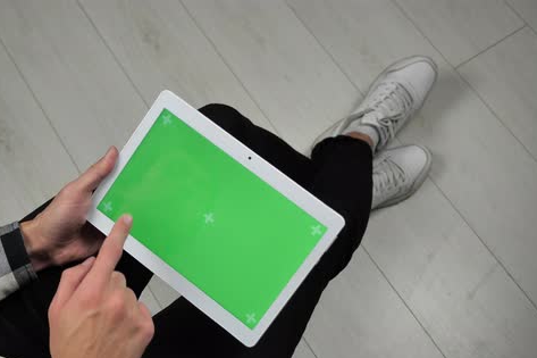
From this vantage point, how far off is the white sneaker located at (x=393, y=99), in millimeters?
1100mm.
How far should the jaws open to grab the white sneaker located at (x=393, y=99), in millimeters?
87mm.
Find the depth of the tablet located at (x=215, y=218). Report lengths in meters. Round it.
0.79m.
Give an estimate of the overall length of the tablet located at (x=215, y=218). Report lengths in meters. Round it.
0.27m.
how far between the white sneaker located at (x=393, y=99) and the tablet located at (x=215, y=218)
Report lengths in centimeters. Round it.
48cm.
